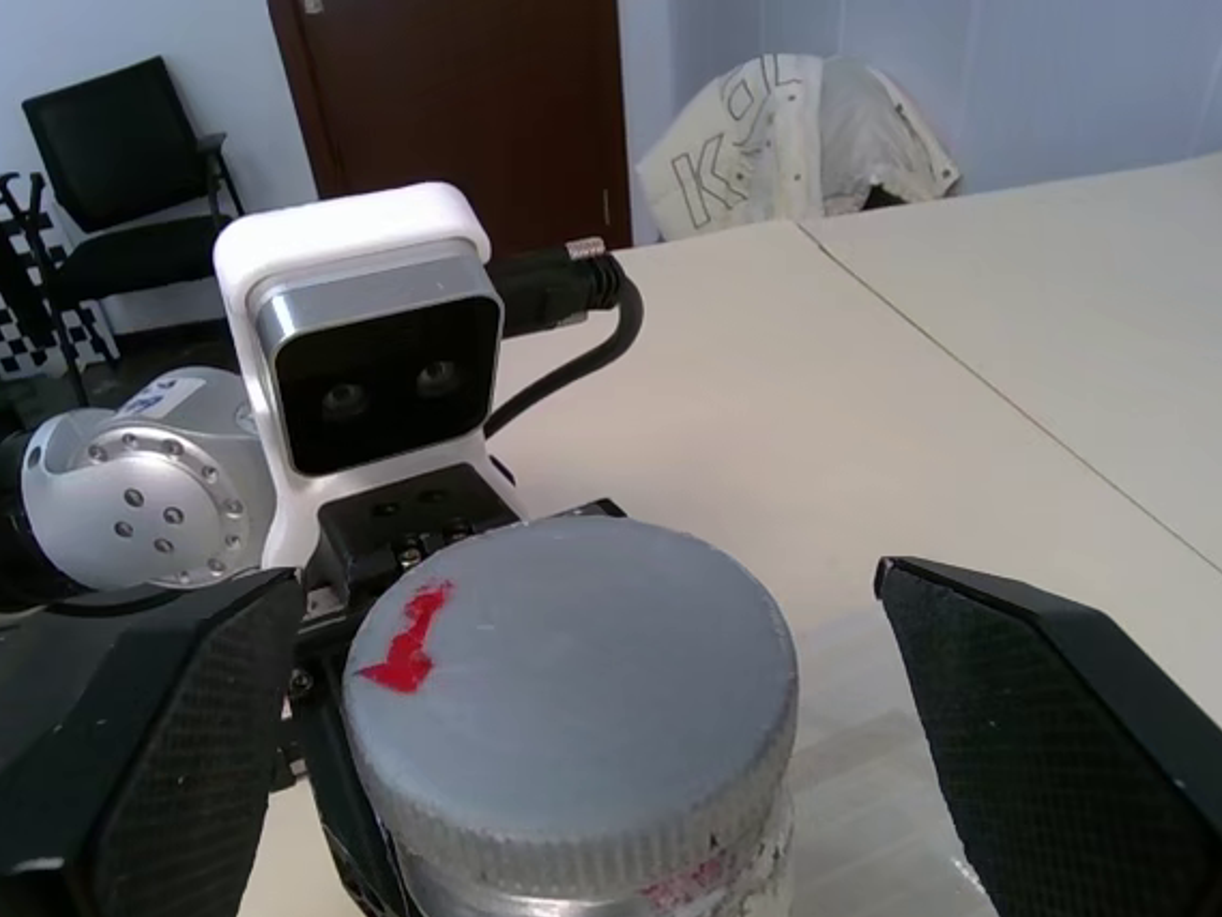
Is the grey lid's width bigger than 2.5 cm?
Answer: yes
Tell me the distance from the camera to the grey lid. Reply in plain English.
Answer: It's about 8.4 cm away.
